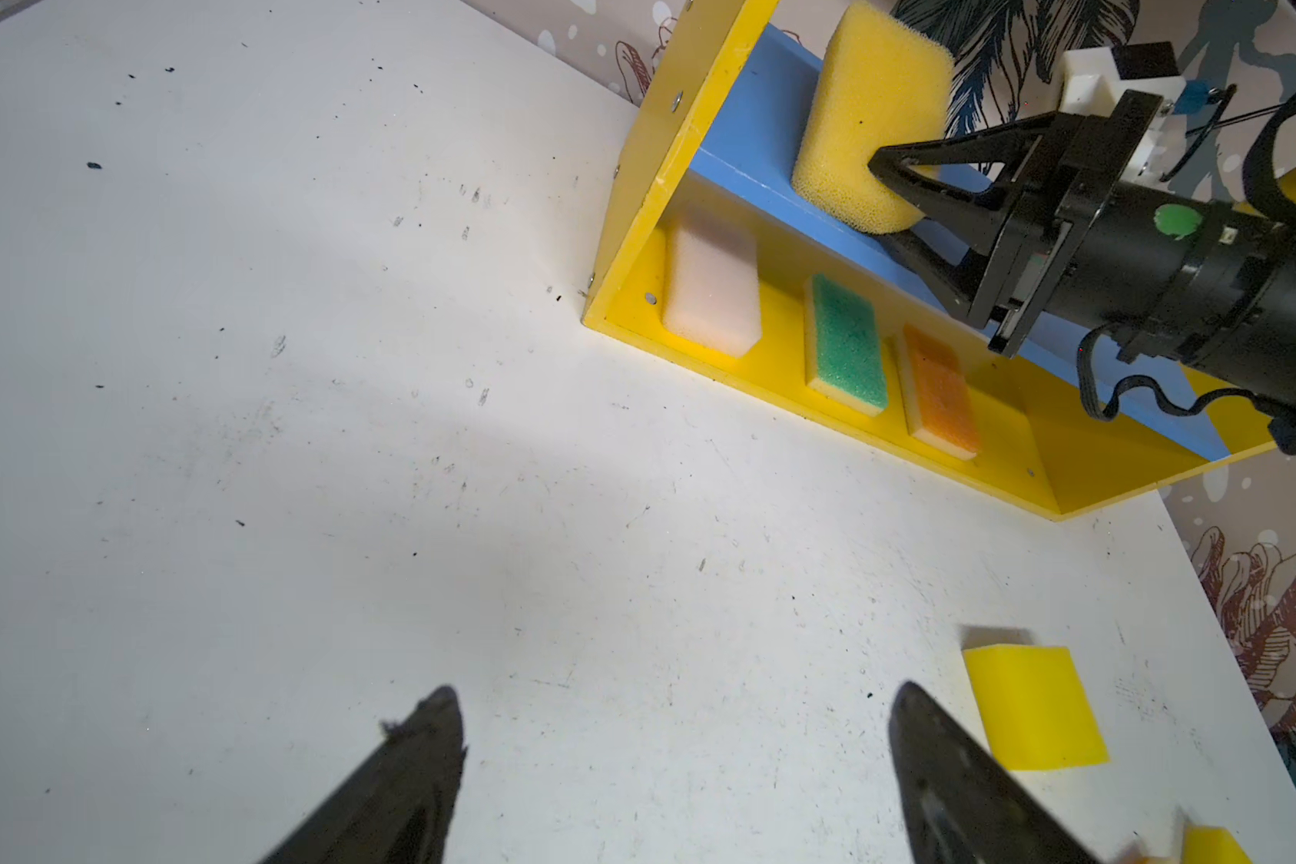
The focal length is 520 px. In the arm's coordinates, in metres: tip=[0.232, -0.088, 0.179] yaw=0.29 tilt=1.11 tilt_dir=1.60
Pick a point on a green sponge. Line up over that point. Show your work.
Green sponge: pixel (850, 344)
Where the gripper would land: (482, 749)
Error right in the image ≈ 0.244 m
Error up in the image ≈ 0.273 m
Image right, in the arm's axes = (cos(yaw), sin(yaw)) = (cos(0.29), sin(0.29)) = (0.958, 0.286)
Image up, in the arm's axes = (-sin(yaw), cos(yaw)) = (-0.286, 0.958)
Move = error right × image right + error up × image up = 0.244 × (0.958, 0.286) + 0.273 × (-0.286, 0.958) = (0.156, 0.331) m
Goal = tip + move = (0.232, -0.088) + (0.156, 0.331) = (0.388, 0.243) m
Distance to move = √(0.156² + 0.331²) = 0.366 m
Already lined up (within 0.02 m)? 0.366 ≥ 0.02, so no
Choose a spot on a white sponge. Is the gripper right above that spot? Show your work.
White sponge: pixel (713, 287)
Where the gripper would land: (482, 749)
Error right in the image ≈ 0.107 m
Error up in the image ≈ 0.269 m
Image right, in the arm's axes = (cos(yaw), sin(yaw)) = (cos(0.29), sin(0.29)) = (0.958, 0.286)
Image up, in the arm's axes = (-sin(yaw), cos(yaw)) = (-0.286, 0.958)
Move = error right × image right + error up × image up = 0.107 × (0.958, 0.286) + 0.269 × (-0.286, 0.958) = (0.026, 0.288) m
Goal = tip + move = (0.232, -0.088) + (0.026, 0.288) = (0.258, 0.200) m
Distance to move = √(0.026² + 0.288²) = 0.289 m
Lined up (within 0.02 m)? 0.289 ≥ 0.02, so no
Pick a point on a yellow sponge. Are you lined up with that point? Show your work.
Yellow sponge: pixel (1033, 708)
Where the gripper would land: (482, 749)
Error right in the image ≈ 0.348 m
Error up in the image ≈ 0.021 m
Image right, in the arm's axes = (cos(yaw), sin(yaw)) = (cos(0.29), sin(0.29)) = (0.958, 0.286)
Image up, in the arm's axes = (-sin(yaw), cos(yaw)) = (-0.286, 0.958)
Move = error right × image right + error up × image up = 0.348 × (0.958, 0.286) + 0.021 × (-0.286, 0.958) = (0.327, 0.120) m
Goal = tip + move = (0.232, -0.088) + (0.327, 0.120) = (0.559, 0.032) m
Distance to move = √(0.327² + 0.120²) = 0.348 m
Lined up (within 0.02 m)? 0.348 ≥ 0.02, so no
